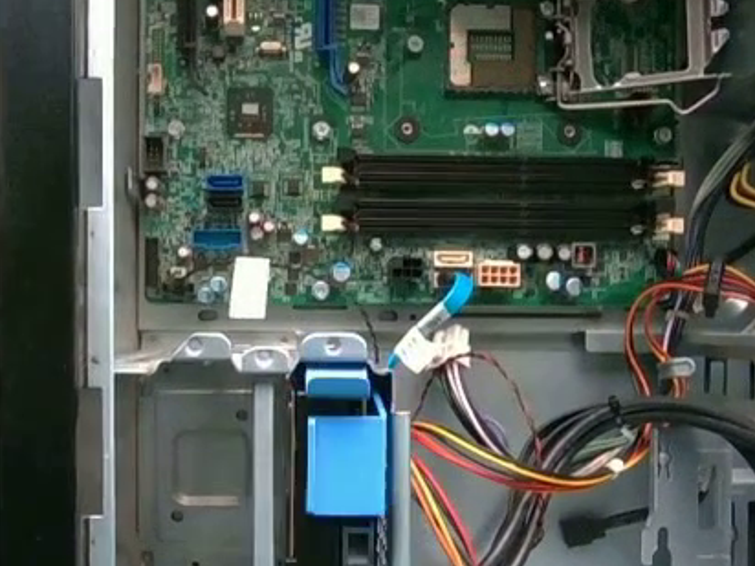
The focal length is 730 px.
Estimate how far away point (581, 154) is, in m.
0.331
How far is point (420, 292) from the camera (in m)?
0.330
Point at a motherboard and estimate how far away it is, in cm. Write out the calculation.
Position in the image: (413, 81)
Endpoints: (143, 91), (674, 97)
Apparent size = sqrt((674 - 143)**2 + (97 - 91)**2) = 531 px
Actual size ~ 23.5 cm
Depth = focal length * actual size / apparent size = 730 * 23.5 / 531 = 32.3 cm
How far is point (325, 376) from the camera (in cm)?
18.5
